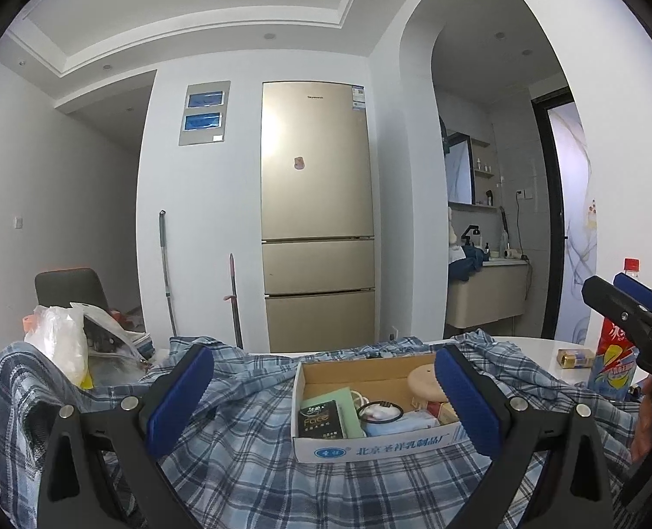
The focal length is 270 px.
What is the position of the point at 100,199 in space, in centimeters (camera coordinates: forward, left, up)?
(222.0, 264.2, 77.8)

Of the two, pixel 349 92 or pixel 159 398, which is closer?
pixel 159 398

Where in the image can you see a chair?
[71,287]

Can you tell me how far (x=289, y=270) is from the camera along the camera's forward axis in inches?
47.36

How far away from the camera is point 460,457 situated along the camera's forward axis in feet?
0.676

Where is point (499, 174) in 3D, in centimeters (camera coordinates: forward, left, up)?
(195.4, -157.8, 82.4)

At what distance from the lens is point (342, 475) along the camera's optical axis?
7.99 inches

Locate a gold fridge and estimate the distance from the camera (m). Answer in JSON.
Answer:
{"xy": [319, 210], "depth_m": 1.201}

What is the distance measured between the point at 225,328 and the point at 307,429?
1.575 metres

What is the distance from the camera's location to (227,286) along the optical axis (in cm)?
164.2

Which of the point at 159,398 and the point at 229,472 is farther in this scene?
the point at 229,472

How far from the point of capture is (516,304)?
5.156 ft

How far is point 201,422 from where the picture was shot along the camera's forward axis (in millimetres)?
266

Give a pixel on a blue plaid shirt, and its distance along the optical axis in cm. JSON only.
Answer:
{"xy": [255, 466], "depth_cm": 21.3}

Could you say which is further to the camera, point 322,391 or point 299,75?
point 299,75

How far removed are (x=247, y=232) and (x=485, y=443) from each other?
1694mm

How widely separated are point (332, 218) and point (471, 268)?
2.867ft

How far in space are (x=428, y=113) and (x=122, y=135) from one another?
3387 millimetres

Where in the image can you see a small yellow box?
(575, 358)

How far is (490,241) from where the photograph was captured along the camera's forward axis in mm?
1977

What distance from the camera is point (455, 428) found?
22.3 cm

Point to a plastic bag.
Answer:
[69,345]
